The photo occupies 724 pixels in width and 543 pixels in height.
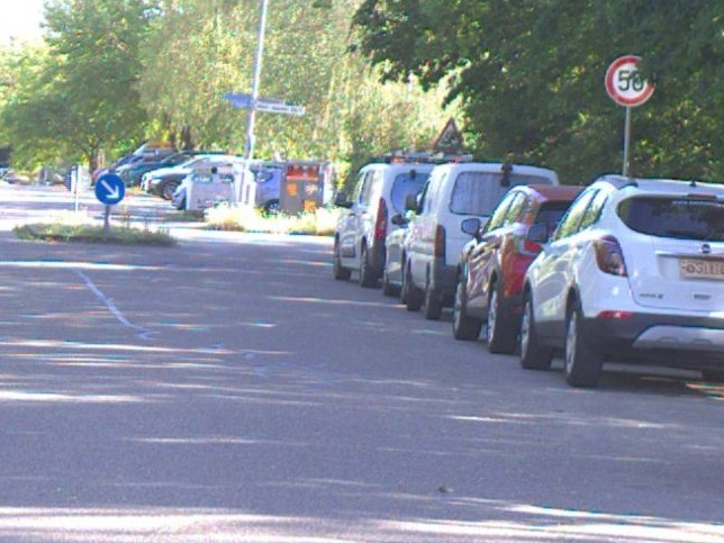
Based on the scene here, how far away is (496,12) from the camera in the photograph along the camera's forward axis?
54.9 m

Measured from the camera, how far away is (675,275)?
29399 mm

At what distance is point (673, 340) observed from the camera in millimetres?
29318

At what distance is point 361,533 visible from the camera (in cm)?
1610

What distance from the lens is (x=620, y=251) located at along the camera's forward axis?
29908mm

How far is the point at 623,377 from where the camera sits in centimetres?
2977

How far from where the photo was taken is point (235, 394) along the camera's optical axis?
83.9 feet

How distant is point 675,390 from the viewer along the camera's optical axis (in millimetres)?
29590

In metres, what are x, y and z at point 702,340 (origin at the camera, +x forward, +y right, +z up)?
(29.27, 2.55, -0.51)

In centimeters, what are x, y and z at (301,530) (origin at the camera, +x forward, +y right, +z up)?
(1624, -25, -108)

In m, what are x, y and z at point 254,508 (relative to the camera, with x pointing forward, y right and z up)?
(17.11, -0.48, -1.04)

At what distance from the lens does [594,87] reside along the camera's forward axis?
50332 millimetres
